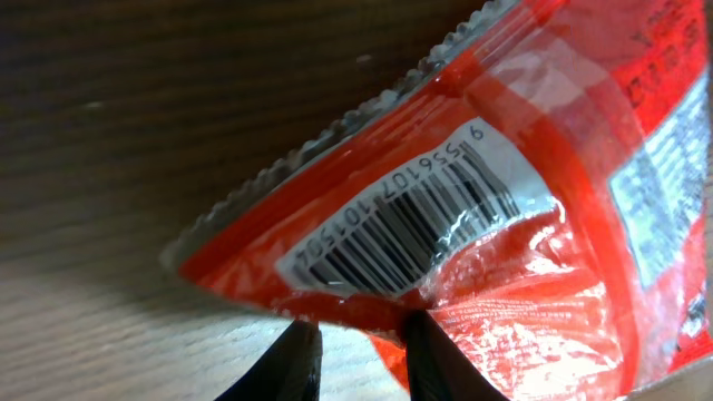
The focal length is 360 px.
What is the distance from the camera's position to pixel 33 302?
0.076m

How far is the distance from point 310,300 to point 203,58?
56 mm

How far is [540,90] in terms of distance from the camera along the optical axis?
8.3cm

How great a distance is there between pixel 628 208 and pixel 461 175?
0.062m

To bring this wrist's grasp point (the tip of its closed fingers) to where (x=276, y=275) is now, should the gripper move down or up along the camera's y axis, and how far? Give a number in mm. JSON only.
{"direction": "up", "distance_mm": 17}

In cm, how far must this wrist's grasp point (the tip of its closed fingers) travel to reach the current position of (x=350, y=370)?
2.9

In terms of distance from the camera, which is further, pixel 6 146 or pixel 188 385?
pixel 188 385

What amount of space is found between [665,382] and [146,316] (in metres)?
0.259

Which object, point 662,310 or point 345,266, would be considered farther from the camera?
point 662,310

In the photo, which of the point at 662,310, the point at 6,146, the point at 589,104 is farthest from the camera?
the point at 662,310

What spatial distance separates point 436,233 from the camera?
8.5cm

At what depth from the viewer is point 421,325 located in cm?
8.2

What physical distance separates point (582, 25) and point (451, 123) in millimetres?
38

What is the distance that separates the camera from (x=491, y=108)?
8.1 centimetres

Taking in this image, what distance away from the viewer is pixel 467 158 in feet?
0.267

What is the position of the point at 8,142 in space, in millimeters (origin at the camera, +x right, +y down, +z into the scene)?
(-61, -10, 62)

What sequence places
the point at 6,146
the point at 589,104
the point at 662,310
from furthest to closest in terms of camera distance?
the point at 662,310
the point at 589,104
the point at 6,146

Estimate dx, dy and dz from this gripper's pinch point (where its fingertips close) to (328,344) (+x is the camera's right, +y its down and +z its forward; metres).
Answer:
(-0.008, 0.009, 0.012)

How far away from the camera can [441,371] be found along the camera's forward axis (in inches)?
2.45

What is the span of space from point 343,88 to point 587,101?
0.060 meters

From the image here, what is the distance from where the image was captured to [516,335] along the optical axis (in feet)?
0.362

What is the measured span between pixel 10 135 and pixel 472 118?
0.287 feet

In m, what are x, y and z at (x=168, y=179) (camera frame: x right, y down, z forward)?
(-0.039, -0.004, 0.073)

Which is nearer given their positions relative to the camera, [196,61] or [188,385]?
[196,61]

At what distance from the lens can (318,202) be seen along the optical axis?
0.078 m

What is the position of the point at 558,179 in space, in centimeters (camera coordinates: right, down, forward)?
(5.1, -0.5, 9.2)

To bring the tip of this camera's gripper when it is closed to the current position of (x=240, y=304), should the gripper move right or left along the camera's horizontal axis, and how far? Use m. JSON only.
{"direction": "left", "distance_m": 0.029}
